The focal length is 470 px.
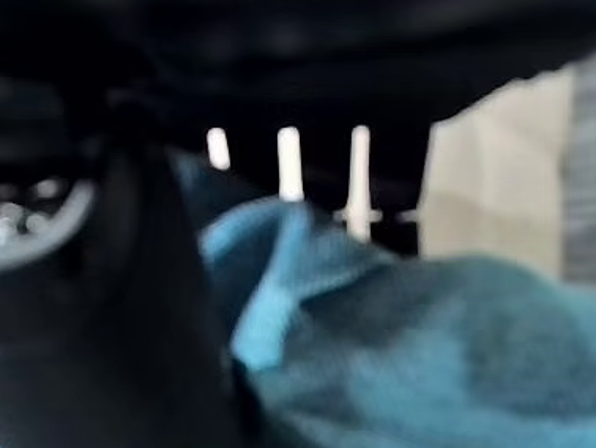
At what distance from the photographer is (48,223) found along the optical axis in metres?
0.063

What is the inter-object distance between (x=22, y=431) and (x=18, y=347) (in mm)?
16

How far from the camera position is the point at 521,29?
0.054 meters

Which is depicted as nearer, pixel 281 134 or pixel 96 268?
pixel 96 268

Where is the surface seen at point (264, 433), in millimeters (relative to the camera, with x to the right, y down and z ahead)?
(-7, 44, 102)

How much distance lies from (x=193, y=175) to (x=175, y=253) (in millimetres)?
45

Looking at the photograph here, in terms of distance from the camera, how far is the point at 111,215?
2.46 inches

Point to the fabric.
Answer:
(566, 425)

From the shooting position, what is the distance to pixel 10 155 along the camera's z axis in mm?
66

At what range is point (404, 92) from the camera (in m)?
0.066

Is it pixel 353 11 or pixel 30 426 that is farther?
pixel 30 426

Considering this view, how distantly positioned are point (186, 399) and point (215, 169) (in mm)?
54

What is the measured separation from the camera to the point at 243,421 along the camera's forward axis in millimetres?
98

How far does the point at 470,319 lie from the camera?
4.47 inches

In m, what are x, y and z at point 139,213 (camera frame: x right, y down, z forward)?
(-0.022, -0.001, 0.066)

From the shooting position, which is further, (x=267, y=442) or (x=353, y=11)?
(x=267, y=442)

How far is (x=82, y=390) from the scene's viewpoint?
0.067 m
